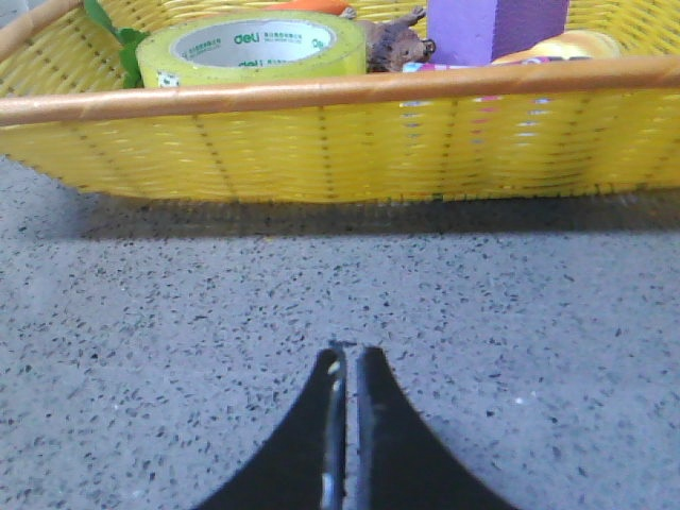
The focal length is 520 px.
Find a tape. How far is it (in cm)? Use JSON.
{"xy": [253, 45], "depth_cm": 29.7}
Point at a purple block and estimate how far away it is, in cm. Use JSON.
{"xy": [473, 32], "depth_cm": 31.3}
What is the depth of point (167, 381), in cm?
16.9
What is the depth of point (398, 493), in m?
0.064
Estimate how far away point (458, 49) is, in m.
0.328
